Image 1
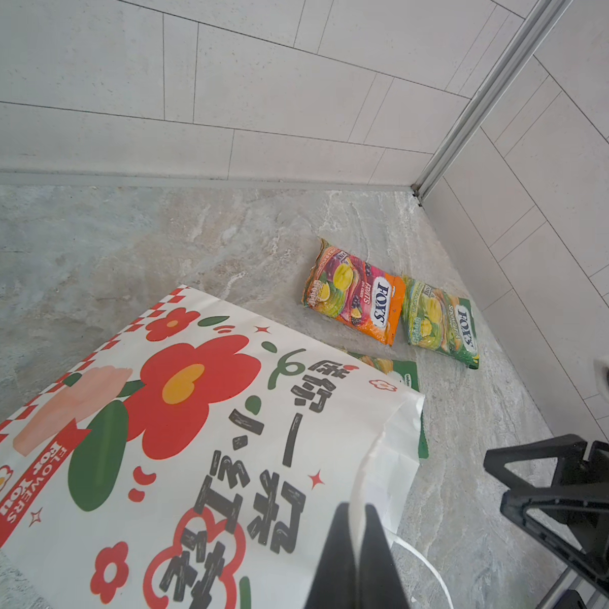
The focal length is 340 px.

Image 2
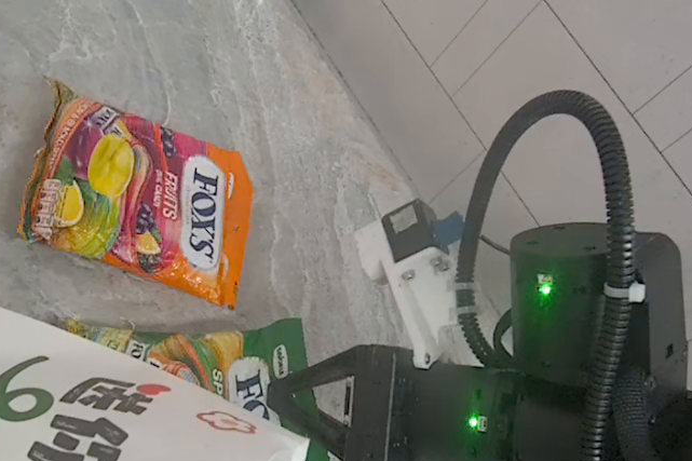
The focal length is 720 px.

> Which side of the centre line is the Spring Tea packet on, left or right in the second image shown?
Left.
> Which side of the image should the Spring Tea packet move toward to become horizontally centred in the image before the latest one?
Left.
